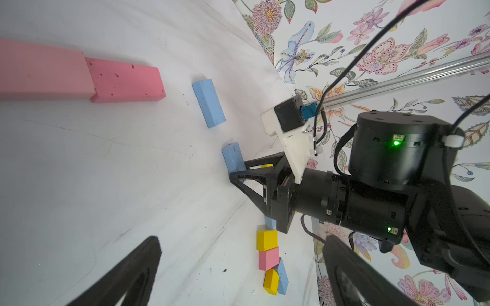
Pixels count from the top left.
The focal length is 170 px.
the long pink block at pixel column 124, row 82 length: 0.056 m
depth at the long pink block at pixel column 124, row 82: 0.146 m
camera range to the yellow block at pixel column 271, row 283: 0.306 m
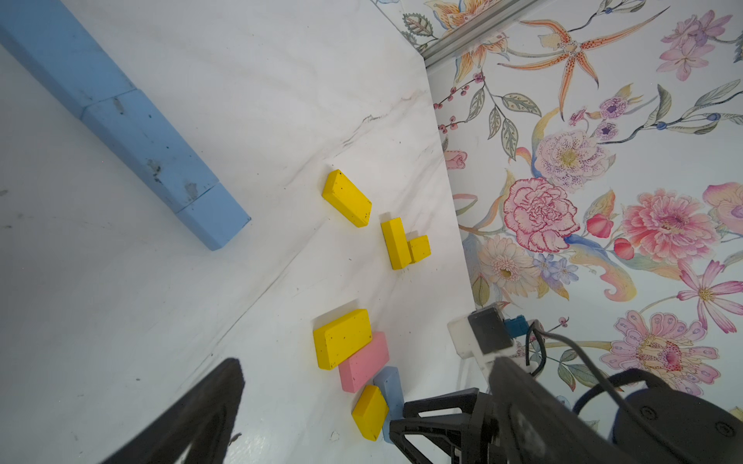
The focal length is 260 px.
the yellow block at pixel column 341, row 194 length: 0.063 m
depth at the small blue block at pixel column 385, row 381: 0.262 m
camera range to the light blue block at pixel column 215, row 218: 0.164 m
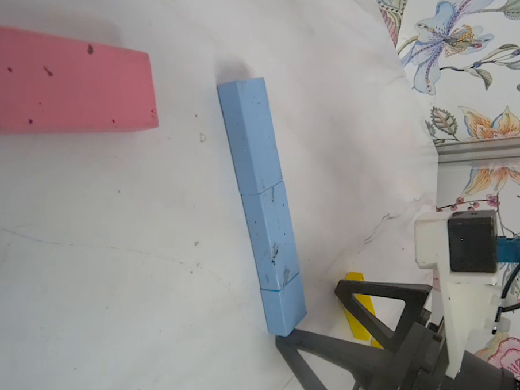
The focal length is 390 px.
the small blue block at pixel column 264, row 206 length: 0.058 m
depth at the small blue block at pixel column 264, row 206: 0.229 m
